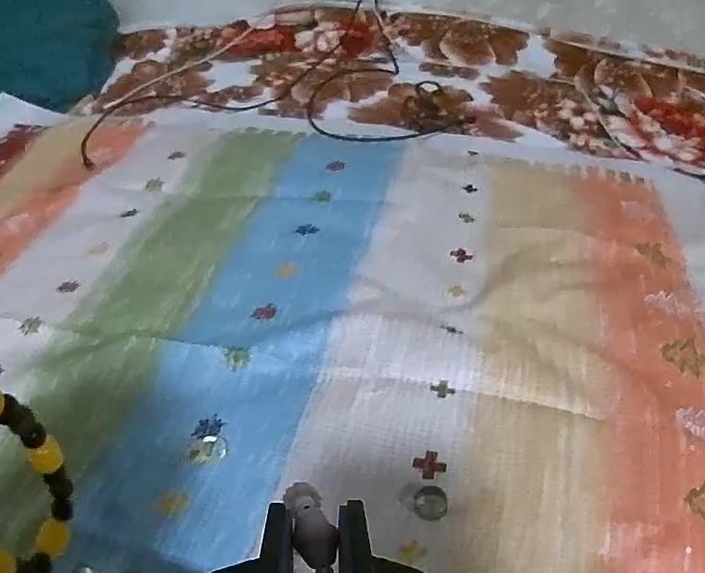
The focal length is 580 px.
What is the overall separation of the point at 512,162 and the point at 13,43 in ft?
2.71

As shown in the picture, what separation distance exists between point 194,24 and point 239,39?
5.28 inches

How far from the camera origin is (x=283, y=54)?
0.90 metres

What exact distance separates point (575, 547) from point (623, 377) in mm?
146

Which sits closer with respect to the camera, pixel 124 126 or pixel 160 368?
pixel 160 368

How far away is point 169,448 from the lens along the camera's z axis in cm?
33.9

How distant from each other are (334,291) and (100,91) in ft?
2.19

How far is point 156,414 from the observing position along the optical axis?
36.0cm

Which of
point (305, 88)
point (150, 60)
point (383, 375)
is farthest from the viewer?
point (150, 60)

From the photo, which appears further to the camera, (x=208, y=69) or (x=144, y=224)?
(x=208, y=69)

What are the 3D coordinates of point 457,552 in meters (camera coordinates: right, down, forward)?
(0.058, 0.141, 0.282)

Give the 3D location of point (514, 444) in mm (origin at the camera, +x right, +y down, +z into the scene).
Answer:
(101, 95, 338)

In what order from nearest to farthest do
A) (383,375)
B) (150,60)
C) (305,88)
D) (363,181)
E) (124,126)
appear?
(383,375), (363,181), (124,126), (305,88), (150,60)

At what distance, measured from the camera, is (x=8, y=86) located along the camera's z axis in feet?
2.56

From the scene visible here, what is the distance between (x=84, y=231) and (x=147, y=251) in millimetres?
94

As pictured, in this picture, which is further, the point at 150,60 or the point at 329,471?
the point at 150,60

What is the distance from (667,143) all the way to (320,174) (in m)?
0.49

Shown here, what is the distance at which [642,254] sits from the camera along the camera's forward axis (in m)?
0.51

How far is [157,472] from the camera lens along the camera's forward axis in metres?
0.33

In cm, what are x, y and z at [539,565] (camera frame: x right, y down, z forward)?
(10.4, 14.7, 27.5)

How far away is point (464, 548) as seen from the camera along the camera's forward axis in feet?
0.93

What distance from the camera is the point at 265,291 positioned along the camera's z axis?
46.3 cm

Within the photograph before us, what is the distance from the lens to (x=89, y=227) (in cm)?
54.7
